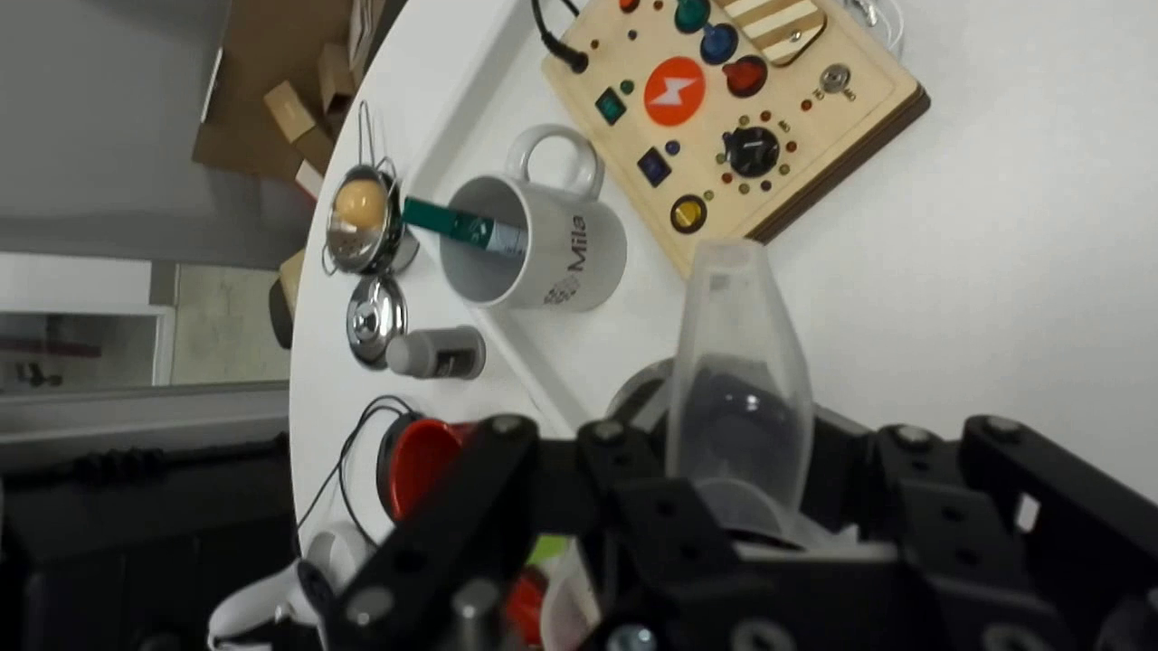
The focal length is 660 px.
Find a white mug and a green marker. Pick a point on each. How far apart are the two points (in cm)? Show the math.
White mug: at (564, 277), depth ≈ 40.8 cm
Green marker: at (500, 238), depth ≈ 42.1 cm
Gap across the image ≈ 4.8 cm
Depth gap = 42.1 - 40.8 = 1.3 cm
Straight-line distance = √(gap across the image² + depth gap²) = √(4.8² + 1.3²) = 5.0 cm
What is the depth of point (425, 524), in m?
0.101
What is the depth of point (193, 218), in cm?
96.2
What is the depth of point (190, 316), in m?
2.990
